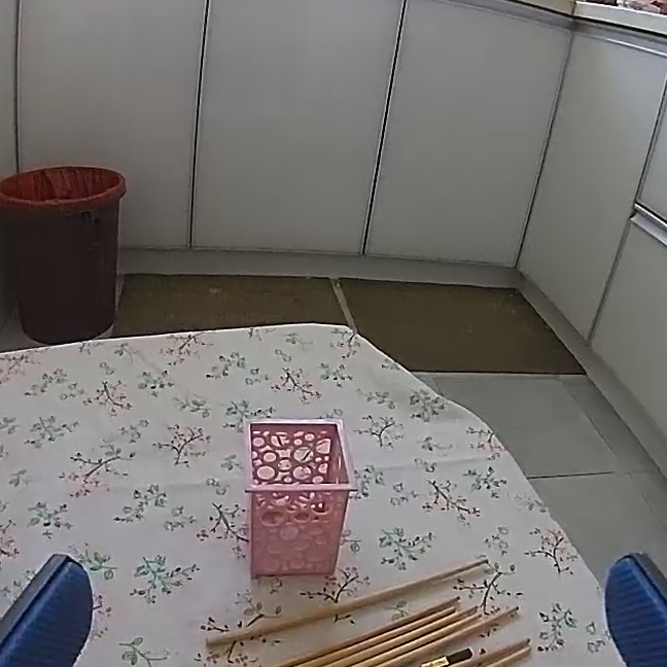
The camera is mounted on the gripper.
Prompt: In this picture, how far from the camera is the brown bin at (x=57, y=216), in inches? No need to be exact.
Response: 39 in

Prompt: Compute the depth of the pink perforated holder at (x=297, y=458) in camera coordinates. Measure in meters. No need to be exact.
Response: 0.48 m

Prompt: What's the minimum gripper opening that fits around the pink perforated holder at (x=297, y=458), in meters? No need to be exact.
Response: 0.07 m

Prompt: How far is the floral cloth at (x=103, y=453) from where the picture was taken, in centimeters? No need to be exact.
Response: 56 cm

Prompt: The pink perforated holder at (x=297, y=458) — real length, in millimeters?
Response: 118 mm

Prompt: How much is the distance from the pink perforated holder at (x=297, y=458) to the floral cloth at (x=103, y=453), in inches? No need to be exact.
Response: 8 in

